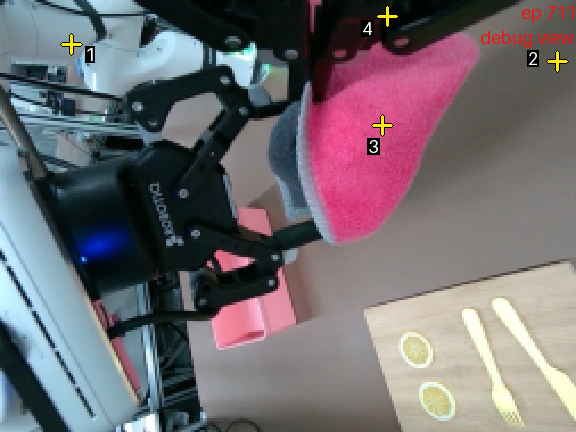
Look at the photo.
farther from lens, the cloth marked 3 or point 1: Point 1.
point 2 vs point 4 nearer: Point 4.
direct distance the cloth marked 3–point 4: 5.9 cm.
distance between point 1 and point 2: 68.8 cm.
